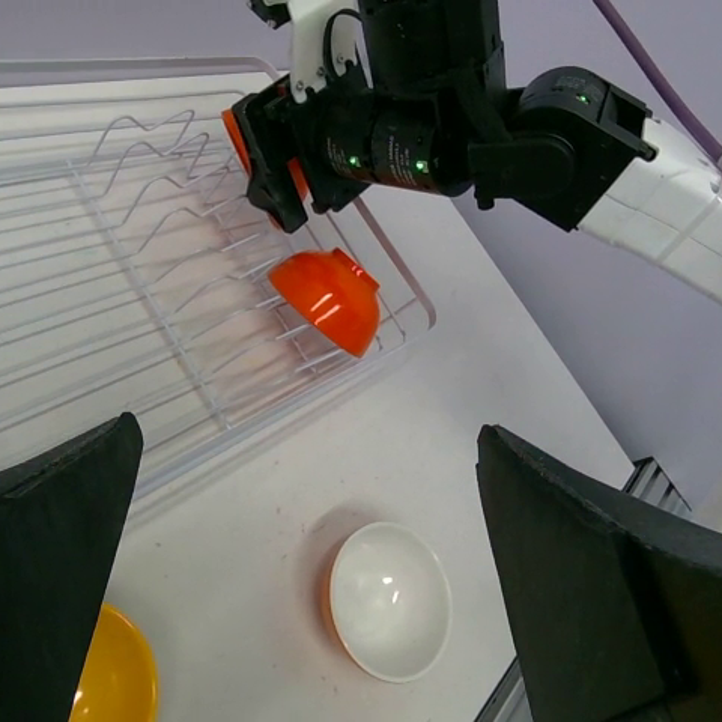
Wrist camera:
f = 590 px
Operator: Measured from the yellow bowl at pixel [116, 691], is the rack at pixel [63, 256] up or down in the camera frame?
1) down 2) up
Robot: 2
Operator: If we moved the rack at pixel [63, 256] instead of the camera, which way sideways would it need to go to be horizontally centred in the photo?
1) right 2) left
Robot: 1
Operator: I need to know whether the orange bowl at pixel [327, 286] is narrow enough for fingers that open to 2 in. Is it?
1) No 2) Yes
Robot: 1
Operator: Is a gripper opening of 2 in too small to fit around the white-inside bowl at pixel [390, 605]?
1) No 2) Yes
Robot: 2
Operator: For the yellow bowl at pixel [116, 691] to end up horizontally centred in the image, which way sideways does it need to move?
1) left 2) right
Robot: 2
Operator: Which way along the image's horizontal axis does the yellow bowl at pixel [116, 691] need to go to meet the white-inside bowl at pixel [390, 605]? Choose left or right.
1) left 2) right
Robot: 2
